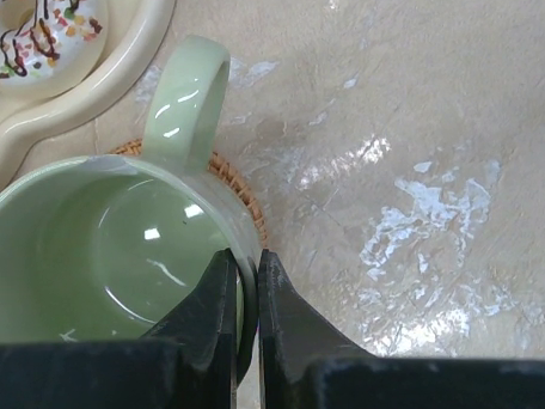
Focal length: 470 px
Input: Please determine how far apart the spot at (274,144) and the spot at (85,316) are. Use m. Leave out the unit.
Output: 0.11
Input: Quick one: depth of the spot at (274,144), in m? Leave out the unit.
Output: 0.23
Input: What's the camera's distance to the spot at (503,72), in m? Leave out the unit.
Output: 0.22
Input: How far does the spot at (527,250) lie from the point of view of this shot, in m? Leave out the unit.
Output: 0.23
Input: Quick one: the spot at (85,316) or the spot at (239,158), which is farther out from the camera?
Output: spot at (239,158)
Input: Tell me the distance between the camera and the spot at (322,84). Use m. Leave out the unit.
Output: 0.22
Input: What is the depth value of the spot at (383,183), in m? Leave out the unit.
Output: 0.23
